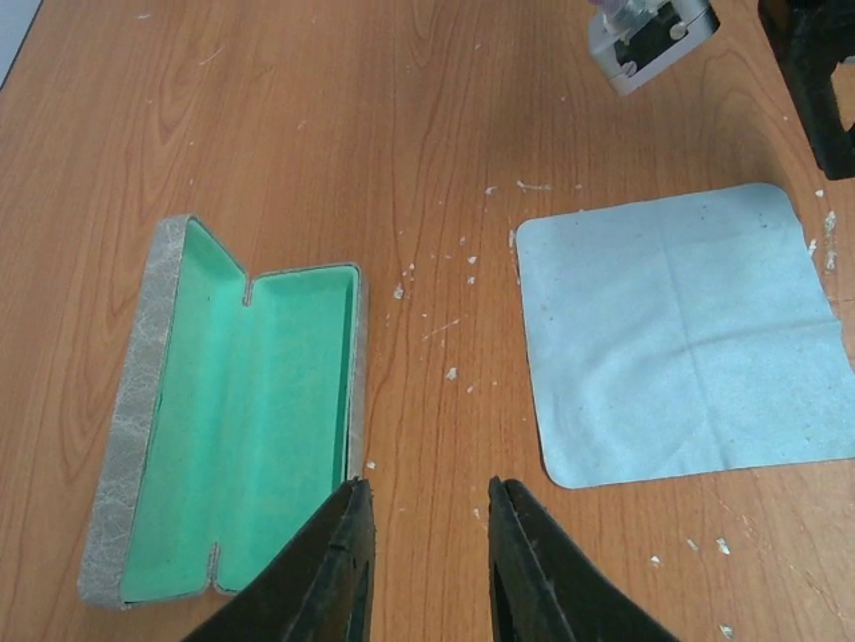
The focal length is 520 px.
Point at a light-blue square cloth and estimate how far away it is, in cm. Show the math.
Location: (684, 333)
Edges: (529, 353), (834, 317)
Span in pixels = √((834 - 529)² + (353 - 317)²) = 307 px
Real span ≈ 13.6 cm
Distance = focal length × real span / span in pixels = 520 × 13.6 / 307 = 23.0 cm
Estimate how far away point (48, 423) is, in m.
0.31
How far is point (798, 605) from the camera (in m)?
0.20
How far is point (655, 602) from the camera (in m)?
0.21
